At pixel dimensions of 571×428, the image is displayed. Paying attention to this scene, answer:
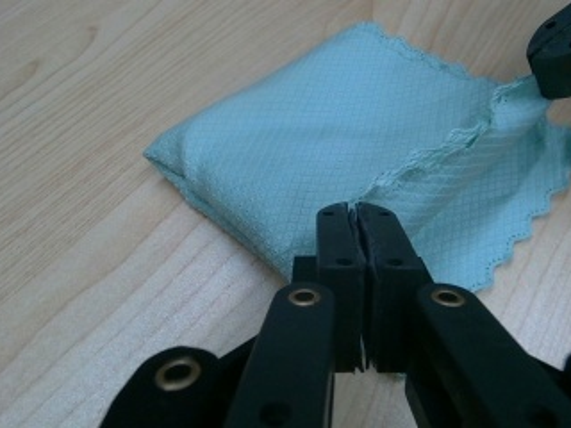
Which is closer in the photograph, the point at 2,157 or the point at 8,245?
the point at 8,245

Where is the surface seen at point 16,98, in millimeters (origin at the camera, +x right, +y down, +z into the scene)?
(-120, -52, 182)

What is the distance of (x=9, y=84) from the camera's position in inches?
7.37

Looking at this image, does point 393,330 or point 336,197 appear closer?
point 393,330

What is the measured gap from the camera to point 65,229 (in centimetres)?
14.8

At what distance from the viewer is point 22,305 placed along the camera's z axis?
134 millimetres

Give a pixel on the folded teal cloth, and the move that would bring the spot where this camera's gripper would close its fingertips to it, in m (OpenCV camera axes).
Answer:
(338, 152), offset (0.001, -0.030, 0.027)

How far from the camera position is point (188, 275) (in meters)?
0.136

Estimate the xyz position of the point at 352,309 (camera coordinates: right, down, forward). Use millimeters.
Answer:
(14, 19, 77)

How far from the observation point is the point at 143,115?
174 millimetres

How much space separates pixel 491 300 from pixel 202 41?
17.5 centimetres

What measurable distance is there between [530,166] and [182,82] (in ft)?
0.511

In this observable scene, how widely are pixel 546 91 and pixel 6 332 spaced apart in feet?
0.618

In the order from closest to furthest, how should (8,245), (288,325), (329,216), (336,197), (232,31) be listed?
(288,325)
(329,216)
(336,197)
(8,245)
(232,31)

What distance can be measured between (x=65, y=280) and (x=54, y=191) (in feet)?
0.128

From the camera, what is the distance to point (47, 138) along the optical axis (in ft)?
0.557

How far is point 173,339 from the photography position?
126 millimetres

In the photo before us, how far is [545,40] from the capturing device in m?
0.121
